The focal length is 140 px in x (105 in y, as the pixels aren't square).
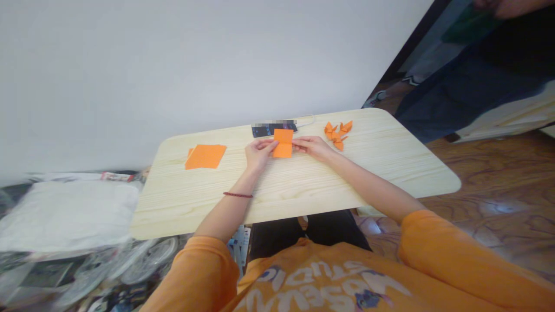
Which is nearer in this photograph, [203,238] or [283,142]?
[203,238]

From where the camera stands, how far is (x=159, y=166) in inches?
16.26

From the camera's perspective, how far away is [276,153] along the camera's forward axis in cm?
36.3

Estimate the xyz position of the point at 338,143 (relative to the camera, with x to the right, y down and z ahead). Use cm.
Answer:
(16.8, -5.6, 40.0)

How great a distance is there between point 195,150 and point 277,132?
0.28 m

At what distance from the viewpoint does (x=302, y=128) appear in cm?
44.5

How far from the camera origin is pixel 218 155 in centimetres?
42.0

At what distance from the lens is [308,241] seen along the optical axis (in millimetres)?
395

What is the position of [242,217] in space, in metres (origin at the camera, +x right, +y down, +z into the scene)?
(-0.081, 0.172, 0.298)

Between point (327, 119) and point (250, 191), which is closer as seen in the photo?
point (250, 191)

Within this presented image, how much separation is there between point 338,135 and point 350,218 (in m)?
0.35

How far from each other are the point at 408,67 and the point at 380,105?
1.127 feet

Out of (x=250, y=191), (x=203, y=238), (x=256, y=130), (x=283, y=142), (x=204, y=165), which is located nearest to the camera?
(x=203, y=238)

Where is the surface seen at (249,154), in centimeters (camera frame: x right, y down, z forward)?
(-7.7, -0.8, 34.3)

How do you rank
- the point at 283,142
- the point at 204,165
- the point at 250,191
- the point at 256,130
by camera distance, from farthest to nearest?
1. the point at 256,130
2. the point at 204,165
3. the point at 283,142
4. the point at 250,191

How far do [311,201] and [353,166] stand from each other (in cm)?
14.1

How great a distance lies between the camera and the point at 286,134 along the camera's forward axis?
0.35m

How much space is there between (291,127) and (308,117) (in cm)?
8.4

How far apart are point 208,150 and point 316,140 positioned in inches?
12.95

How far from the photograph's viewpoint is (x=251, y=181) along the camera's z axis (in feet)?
1.04

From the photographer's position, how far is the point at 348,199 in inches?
12.50

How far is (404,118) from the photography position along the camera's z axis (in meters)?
0.72

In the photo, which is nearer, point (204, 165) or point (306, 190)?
point (306, 190)
